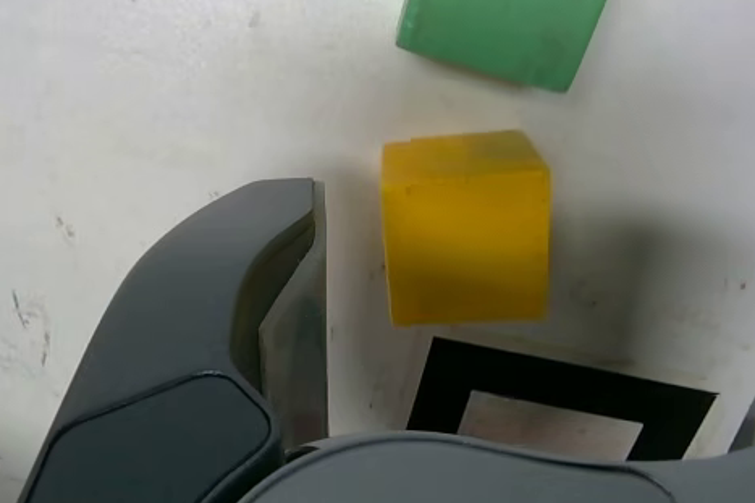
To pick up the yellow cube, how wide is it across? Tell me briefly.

About 37mm, judging by the image.

